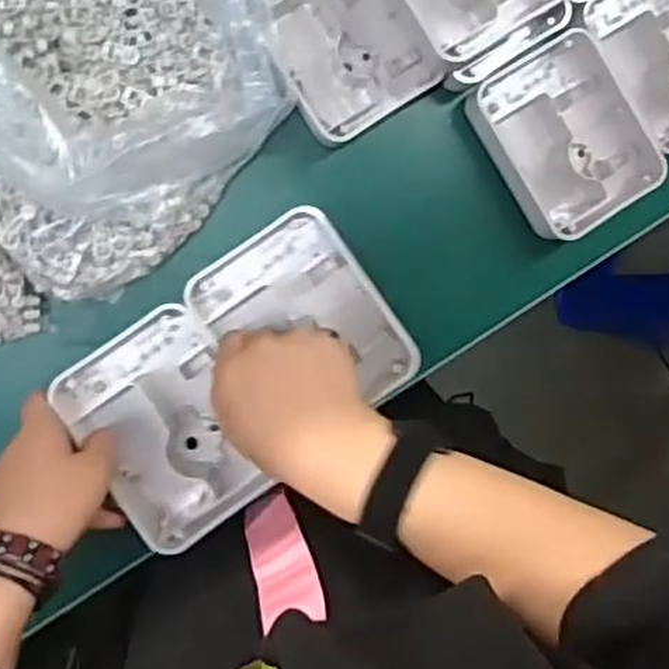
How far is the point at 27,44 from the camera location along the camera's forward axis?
495mm

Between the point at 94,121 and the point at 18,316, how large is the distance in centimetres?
13.6

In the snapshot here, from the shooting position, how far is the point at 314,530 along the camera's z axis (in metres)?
0.461

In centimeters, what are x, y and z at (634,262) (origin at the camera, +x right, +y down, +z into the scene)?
(47.9, -11.6, 122.0)

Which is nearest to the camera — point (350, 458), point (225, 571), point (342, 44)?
point (350, 458)

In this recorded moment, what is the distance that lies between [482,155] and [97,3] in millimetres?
287

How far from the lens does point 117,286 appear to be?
1.750 feet

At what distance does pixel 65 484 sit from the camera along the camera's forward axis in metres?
0.457

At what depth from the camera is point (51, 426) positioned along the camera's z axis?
47.4 centimetres

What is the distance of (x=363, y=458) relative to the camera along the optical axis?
16.49 inches

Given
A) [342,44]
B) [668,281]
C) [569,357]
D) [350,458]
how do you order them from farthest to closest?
[569,357], [668,281], [342,44], [350,458]

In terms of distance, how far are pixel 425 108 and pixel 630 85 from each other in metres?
0.155

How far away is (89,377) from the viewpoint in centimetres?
52.6

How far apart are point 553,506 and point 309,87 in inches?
12.42

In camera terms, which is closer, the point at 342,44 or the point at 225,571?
the point at 225,571

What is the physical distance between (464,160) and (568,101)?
8.6 centimetres

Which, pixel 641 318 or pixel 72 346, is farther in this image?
pixel 641 318

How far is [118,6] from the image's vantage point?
51.0 centimetres

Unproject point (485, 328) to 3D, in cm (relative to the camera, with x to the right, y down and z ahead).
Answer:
(11.4, -0.6, 58.6)

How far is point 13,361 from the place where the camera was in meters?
0.551

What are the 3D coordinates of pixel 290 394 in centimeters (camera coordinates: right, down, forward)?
(-2.3, 3.1, 43.8)

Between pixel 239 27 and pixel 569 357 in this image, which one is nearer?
pixel 239 27

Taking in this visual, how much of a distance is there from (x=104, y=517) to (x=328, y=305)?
0.187 metres
